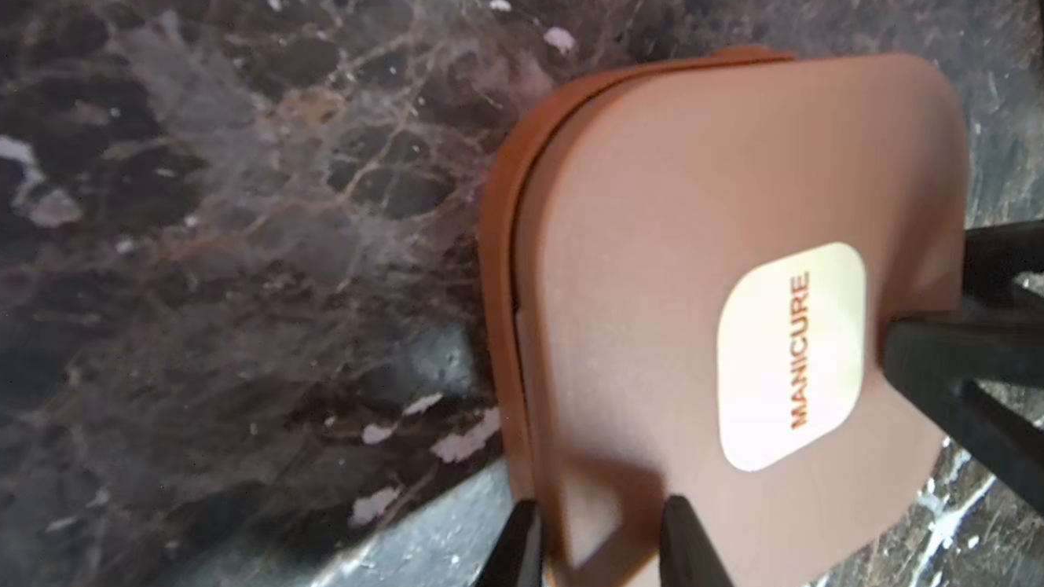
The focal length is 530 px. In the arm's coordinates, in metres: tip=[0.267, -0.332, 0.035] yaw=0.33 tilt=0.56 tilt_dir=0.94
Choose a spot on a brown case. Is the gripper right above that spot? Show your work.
Brown case: pixel (672, 217)
Where the gripper would land: (597, 525)
Offset right in the picture ≈ 0.010 m
Offset up in the picture ≈ 0.054 m
Picture right, in the arm's axes = (cos(yaw), sin(yaw)) = (cos(0.33), sin(0.33)) = (0.946, 0.324)
Picture up, in the arm's axes = (-sin(yaw), cos(yaw)) = (-0.324, 0.946)
Move = offset right * picture right + offset up * picture up = 0.010 * (0.946, 0.324) + 0.054 * (-0.324, 0.946) = (-0.008, 0.054) m
Target = tip + move = (0.267, -0.332) + (-0.008, 0.054) = (0.259, -0.278) m
Length of the move = sqrt((-0.008)^2 + 0.054^2) = 0.055 m
Lined up (within 0.02 m)? 0.055 >= 0.02, so no
